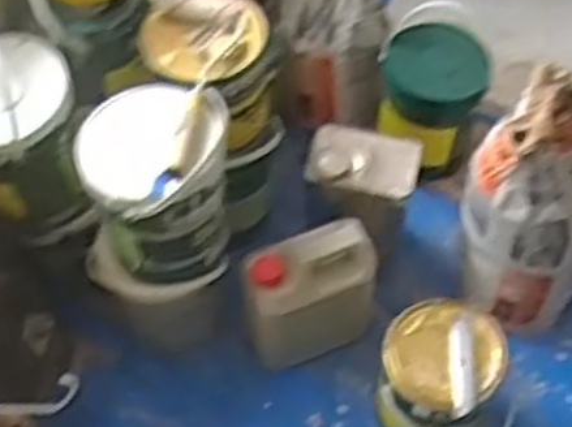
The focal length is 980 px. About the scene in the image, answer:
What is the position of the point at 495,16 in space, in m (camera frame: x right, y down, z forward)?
(0.401, -0.377, 1.874)

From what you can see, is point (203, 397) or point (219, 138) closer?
point (219, 138)

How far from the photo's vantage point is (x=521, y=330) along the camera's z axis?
1.475 metres

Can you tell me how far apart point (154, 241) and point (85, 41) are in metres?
0.306

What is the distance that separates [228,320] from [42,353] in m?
0.281

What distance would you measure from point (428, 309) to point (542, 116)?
12.48 inches

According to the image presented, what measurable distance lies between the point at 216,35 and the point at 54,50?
0.204 meters

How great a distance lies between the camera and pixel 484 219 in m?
1.396

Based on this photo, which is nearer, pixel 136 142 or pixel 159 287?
pixel 136 142

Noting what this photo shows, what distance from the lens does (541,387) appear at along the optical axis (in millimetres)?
1467

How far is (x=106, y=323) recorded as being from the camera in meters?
1.487

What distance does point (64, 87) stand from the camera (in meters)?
1.232

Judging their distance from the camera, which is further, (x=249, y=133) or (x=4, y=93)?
(x=249, y=133)

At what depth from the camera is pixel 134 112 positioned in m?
1.205

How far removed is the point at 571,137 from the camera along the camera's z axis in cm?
136.4

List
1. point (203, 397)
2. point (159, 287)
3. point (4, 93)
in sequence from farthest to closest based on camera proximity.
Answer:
point (203, 397) → point (159, 287) → point (4, 93)

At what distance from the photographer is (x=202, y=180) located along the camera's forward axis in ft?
3.828

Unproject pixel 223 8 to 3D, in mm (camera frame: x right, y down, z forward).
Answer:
(-81, -268, 1309)

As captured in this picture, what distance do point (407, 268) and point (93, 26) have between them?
0.625 metres

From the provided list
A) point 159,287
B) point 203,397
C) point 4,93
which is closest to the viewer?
point 4,93

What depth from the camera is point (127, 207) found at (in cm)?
114.9

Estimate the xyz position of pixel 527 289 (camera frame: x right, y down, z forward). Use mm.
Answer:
(358, 113, 1440)

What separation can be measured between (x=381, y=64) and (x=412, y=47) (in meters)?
0.060
